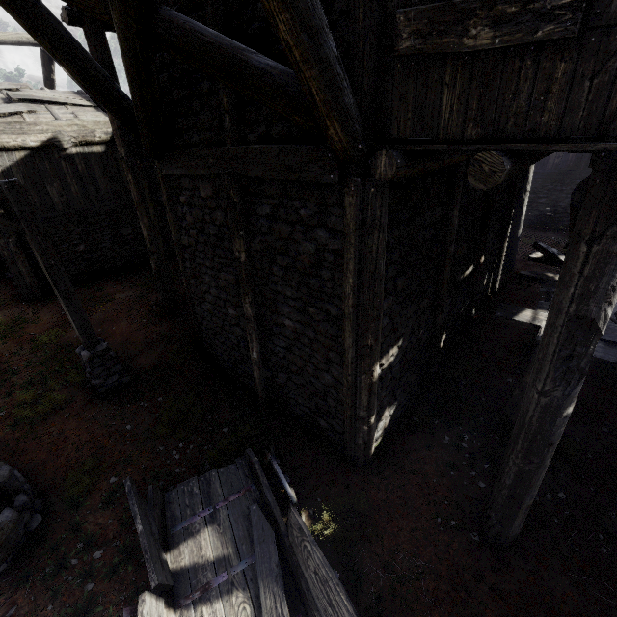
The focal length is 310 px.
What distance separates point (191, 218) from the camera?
6375mm

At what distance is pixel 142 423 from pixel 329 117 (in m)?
7.01

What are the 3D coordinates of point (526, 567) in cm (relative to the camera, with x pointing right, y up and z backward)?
(309, -367, -437)

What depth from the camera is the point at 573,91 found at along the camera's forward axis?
2.34m

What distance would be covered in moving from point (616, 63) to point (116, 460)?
8.49 meters

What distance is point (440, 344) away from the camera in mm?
6832

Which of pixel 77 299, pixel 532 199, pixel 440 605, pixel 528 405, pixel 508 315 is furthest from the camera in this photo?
pixel 532 199

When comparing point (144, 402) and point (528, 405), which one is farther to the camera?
point (144, 402)

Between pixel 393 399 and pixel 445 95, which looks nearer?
pixel 445 95

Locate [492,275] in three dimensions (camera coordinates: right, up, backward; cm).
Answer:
(586, 106, -985)

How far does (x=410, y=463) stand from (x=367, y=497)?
1058 mm

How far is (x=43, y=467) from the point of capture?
19.5 feet

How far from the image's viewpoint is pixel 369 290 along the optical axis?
13.3 feet

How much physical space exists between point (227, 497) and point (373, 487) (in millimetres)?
2522

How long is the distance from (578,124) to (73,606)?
7.85 meters

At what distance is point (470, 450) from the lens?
5.88 meters

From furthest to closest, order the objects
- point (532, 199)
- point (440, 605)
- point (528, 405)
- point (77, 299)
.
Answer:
point (532, 199) > point (77, 299) > point (440, 605) > point (528, 405)

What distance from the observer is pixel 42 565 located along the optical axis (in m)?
4.63

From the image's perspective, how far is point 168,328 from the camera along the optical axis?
9328mm

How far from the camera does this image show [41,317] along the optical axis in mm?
10250

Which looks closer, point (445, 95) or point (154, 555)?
point (445, 95)

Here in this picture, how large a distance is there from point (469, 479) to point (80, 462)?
7.32m

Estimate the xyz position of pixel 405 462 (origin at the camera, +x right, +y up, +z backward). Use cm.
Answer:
(183, -291, -584)
